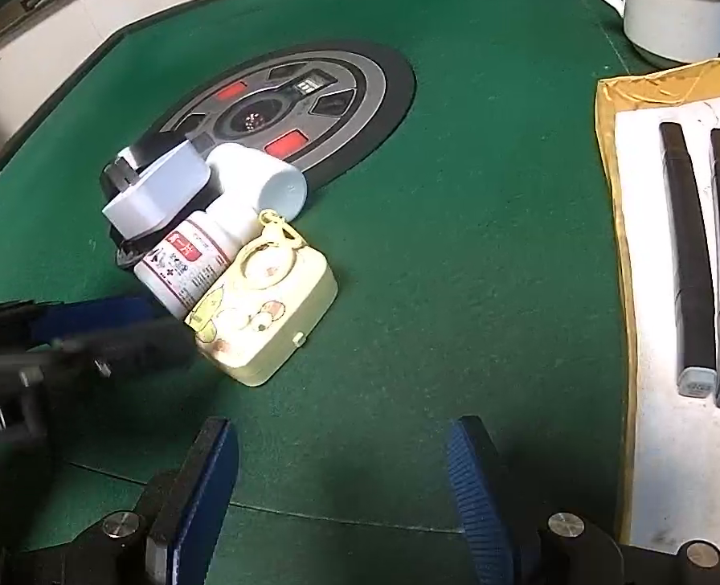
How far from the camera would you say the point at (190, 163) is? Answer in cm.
22.6 cm
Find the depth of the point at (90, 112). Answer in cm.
46.6 cm
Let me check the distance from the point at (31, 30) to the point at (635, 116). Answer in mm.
1768 mm
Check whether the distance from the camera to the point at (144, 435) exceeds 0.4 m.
no
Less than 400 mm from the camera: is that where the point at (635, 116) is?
yes
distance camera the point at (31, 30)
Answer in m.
1.212 m
